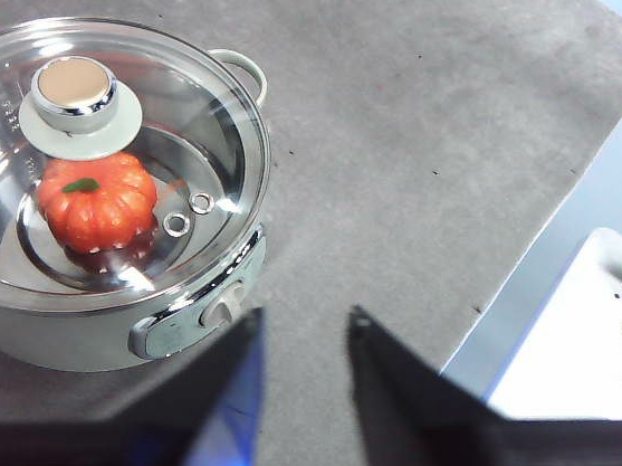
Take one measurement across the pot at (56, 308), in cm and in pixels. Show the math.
Physical size: about 26.7 cm
Edge pixels: (105, 19), (105, 369)
Size in the image = 369 - 19 = 350 px
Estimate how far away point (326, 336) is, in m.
0.452
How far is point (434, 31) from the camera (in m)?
0.688
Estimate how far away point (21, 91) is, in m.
0.380
